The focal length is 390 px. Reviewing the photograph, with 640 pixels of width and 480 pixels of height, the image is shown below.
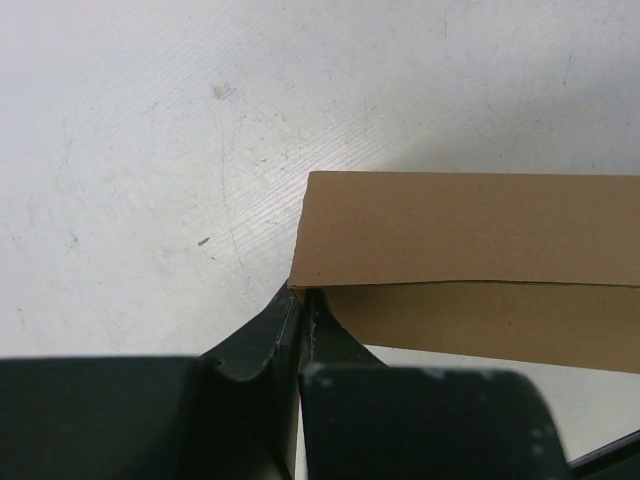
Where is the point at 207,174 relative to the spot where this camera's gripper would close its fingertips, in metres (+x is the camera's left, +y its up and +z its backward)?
(0.091, 0.078, -0.192)

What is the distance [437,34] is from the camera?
0.306 m

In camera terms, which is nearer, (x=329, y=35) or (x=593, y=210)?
(x=593, y=210)

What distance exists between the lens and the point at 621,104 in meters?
0.301

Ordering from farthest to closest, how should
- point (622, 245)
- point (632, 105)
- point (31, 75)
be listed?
point (31, 75)
point (632, 105)
point (622, 245)

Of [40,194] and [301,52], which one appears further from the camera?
[40,194]

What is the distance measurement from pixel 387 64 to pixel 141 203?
0.242 meters

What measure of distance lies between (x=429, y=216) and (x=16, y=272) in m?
0.408

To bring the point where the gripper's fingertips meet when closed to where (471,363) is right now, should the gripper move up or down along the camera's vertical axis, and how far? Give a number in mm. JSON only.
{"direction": "down", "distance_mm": 87}

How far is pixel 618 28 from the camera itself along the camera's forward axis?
29.3cm

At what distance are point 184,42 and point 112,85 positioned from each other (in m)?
0.074

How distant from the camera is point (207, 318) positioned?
36.3 cm

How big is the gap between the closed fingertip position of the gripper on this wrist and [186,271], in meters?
0.238

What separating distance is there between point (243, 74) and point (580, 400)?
1.323 ft

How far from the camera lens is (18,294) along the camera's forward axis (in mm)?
379

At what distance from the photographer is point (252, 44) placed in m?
0.320

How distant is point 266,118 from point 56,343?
30.1cm

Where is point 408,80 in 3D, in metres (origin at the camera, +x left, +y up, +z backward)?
(-0.072, 0.131, -0.313)

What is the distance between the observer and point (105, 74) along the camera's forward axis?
0.336m

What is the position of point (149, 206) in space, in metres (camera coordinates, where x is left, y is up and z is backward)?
(0.151, 0.034, -0.351)

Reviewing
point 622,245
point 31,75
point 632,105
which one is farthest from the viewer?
point 31,75

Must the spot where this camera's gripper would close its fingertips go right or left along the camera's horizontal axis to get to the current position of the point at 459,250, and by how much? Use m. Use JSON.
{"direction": "right", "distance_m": 0.051}

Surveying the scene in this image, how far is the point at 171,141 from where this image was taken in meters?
0.340

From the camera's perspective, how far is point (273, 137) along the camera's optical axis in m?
0.331

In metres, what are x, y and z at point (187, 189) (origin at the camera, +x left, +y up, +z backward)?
(0.115, 0.048, -0.345)

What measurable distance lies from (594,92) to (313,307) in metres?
0.316

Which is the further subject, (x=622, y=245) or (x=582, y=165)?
(x=582, y=165)
